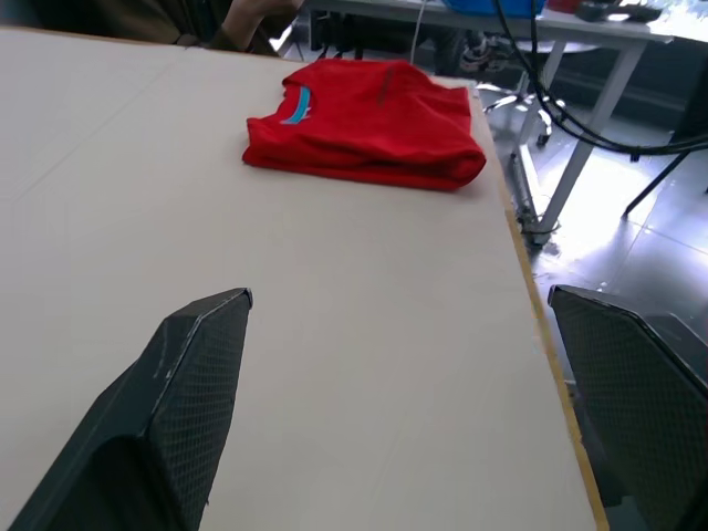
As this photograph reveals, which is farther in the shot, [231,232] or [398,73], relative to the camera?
[398,73]

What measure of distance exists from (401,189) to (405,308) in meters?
0.133

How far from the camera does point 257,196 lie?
33.5cm

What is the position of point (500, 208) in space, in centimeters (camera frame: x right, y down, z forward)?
(12.4, -4.7, 36.4)

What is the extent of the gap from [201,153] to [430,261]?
21.9cm

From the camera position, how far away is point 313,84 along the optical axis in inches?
18.80

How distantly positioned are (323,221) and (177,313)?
0.247 metres

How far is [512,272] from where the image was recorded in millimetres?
306

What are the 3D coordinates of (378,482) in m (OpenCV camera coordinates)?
(0.011, 0.095, 0.187)

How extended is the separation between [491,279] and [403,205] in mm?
95

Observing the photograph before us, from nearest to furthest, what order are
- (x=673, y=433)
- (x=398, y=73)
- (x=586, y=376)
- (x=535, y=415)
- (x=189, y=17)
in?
(x=673, y=433) → (x=586, y=376) → (x=535, y=415) → (x=398, y=73) → (x=189, y=17)

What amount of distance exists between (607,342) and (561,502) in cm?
15.4

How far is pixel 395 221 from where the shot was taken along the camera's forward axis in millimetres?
332

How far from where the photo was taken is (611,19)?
973 mm

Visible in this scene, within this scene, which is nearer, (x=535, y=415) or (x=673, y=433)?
(x=673, y=433)

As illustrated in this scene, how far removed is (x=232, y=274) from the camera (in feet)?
0.889

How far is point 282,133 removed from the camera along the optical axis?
1.237 feet

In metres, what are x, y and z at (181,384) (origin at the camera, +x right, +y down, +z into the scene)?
(-0.025, 0.018, 0.064)

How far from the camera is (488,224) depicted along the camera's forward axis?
34.5cm

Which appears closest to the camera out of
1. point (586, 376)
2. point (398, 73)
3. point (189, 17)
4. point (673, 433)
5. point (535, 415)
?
point (673, 433)

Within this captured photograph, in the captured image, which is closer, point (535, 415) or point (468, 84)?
point (535, 415)

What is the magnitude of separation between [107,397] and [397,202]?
1.001ft

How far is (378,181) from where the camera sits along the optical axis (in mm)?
363
